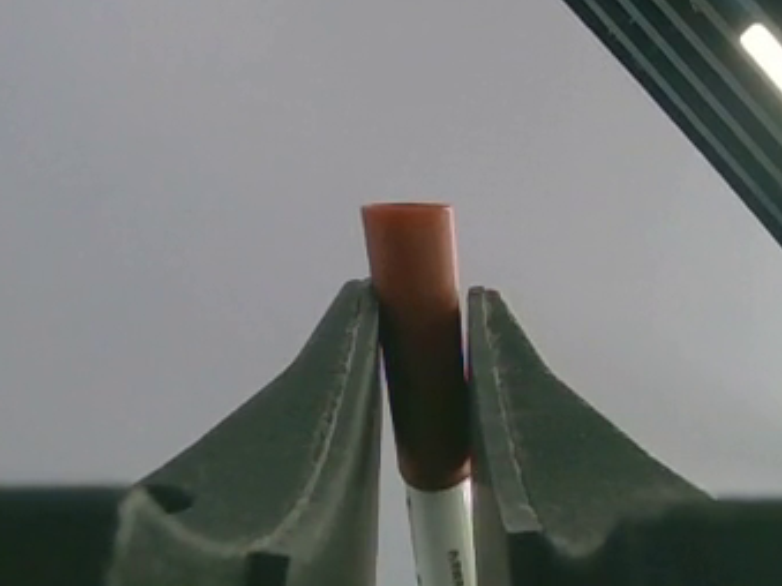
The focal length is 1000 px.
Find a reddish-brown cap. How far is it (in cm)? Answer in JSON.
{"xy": [409, 229], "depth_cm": 13.2}
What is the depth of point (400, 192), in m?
0.901
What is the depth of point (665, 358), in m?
0.894
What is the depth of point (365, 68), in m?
0.927
